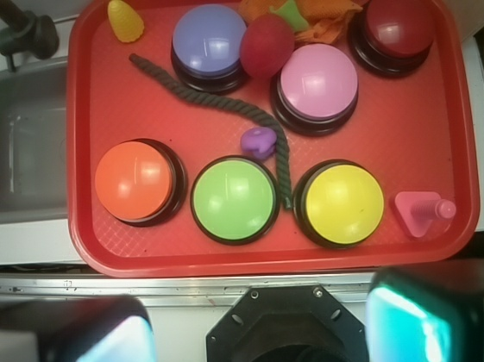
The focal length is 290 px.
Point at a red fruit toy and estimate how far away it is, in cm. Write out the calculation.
Location: (267, 45)
Edges: (251, 77), (281, 18)
Span in the image = sqrt((281 - 251)**2 + (77 - 18)**2) = 66 px
Physical span ~ 5.4 cm
Depth = focal length * physical span / span in the image = 290 * 5.4 / 66 = 23.7 cm
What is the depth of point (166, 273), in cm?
28.2
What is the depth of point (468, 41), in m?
0.300
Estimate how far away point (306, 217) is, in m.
0.262
